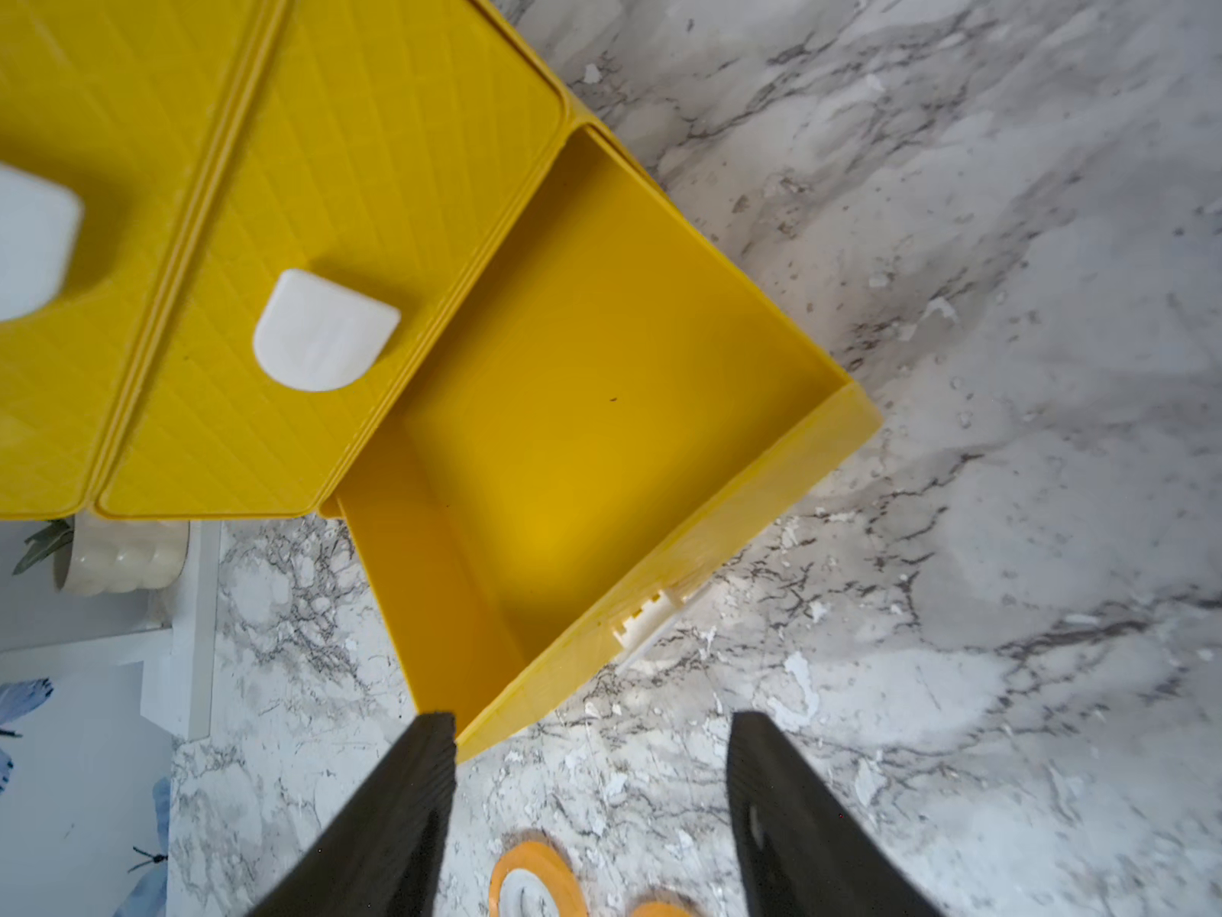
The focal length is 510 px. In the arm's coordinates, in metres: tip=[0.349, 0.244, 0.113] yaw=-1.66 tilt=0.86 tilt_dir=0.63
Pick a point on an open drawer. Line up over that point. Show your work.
Open drawer: at (593, 414)
Going straight down, the gripper lands at: (764, 650)
Error right in the picture ≈ -0.068 m
Error up in the picture ≈ 0.086 m
Picture right, in the arm's axes = (cos(yaw), sin(yaw)) = (cos(-1.66), sin(-1.66)) = (-0.089, -0.996)
Picture up, in the arm's axes = (-sin(yaw), cos(yaw)) = (0.996, -0.089)
Move = error right × picture right + error up × picture up = -0.068 × (-0.089, -0.996) + 0.086 × (0.996, -0.089) = (0.092, 0.060) m
Goal = tip + move = (0.349, 0.244) + (0.092, 0.060) = (0.441, 0.304) m
Distance to move = √(0.092² + 0.060²) = 0.110 m
Lined up before the move (within 0.02 m)? 0.110 ≥ 0.02, so no
